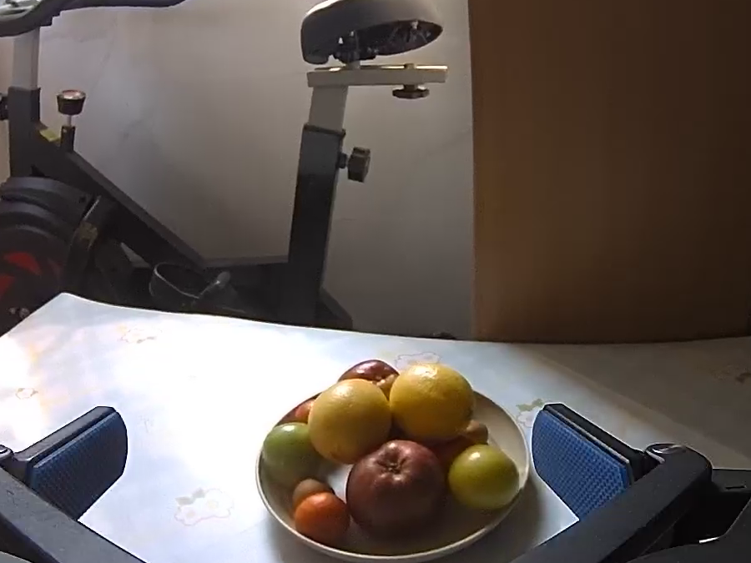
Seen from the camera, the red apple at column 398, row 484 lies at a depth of 36.4 centimetres.
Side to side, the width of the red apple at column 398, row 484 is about 6.5 centimetres.
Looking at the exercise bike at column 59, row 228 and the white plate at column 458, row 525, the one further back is the exercise bike.
